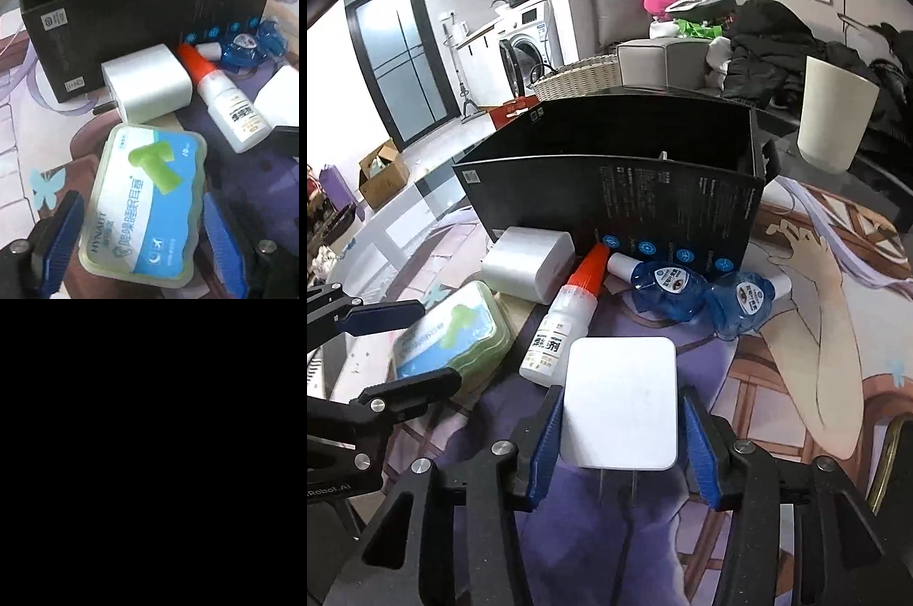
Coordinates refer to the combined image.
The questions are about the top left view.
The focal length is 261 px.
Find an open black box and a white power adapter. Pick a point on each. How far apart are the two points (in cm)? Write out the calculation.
Open black box: at (145, 16), depth ≈ 14.4 cm
White power adapter: at (147, 88), depth ≈ 14.2 cm
Offset across the image ≈ 4.4 cm
Depth offset = 14.4 - 14.2 = 0.2 cm
Distance = √(offset across the image² + depth offset²) = √(4.4² + 0.2²) = 4.4 cm
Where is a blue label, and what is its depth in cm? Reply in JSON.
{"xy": [145, 207], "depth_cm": 11.6}
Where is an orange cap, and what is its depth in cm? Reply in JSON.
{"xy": [198, 64], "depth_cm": 16.6}
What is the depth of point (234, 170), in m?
0.143
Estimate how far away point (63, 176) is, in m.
0.143
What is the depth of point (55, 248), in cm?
7.9
